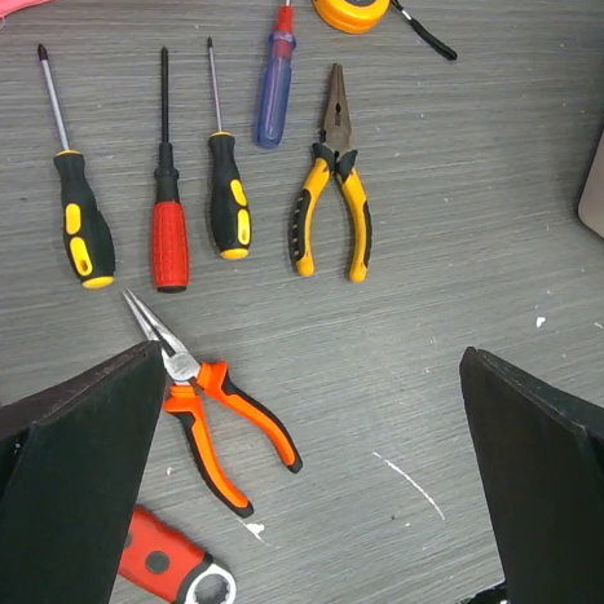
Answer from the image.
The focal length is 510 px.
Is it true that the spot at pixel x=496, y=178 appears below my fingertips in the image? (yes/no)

No.

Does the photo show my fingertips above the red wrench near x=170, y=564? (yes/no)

Yes.

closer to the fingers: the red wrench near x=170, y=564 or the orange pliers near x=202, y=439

The orange pliers.

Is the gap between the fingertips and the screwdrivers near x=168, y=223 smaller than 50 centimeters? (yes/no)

Yes.

